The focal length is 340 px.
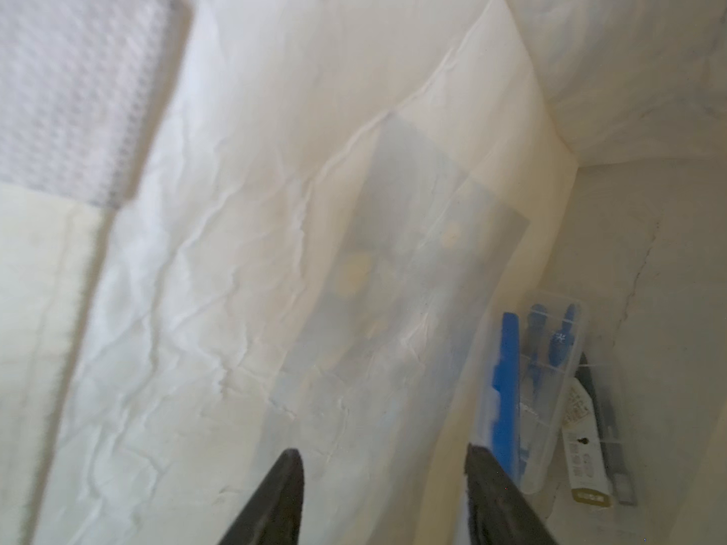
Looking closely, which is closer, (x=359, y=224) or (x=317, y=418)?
(x=359, y=224)

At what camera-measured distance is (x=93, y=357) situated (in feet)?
0.244

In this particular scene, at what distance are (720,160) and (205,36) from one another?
0.270 m

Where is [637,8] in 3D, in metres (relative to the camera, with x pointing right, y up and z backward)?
(0.098, 0.088, -0.115)

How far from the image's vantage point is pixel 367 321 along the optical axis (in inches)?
5.03

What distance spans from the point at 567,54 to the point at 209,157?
147 millimetres

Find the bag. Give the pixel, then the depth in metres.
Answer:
[218,236], 0.079 metres

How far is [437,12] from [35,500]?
146 millimetres

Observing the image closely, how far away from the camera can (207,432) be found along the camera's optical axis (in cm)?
9.8

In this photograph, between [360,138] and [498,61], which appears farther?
[498,61]

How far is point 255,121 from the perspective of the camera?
0.240 feet

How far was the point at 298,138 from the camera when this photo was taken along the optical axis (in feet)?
0.268

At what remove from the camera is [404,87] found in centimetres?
9.7

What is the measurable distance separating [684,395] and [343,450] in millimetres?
200

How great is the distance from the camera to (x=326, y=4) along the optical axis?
0.071 metres

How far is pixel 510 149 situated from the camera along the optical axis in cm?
15.0

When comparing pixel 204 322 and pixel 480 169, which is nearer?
pixel 204 322

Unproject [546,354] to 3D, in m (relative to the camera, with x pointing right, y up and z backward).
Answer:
(0.129, -0.054, -0.228)
